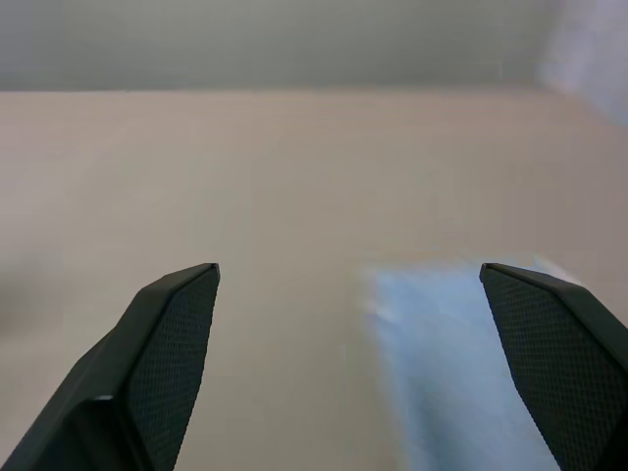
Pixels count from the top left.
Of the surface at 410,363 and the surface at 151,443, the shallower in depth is the surface at 151,443.
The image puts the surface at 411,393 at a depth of 0.211 metres.
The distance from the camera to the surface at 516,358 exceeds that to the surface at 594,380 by 0.024 metres.
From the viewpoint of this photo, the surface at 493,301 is 0.096 metres away.
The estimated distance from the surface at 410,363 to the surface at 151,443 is 0.191 metres.
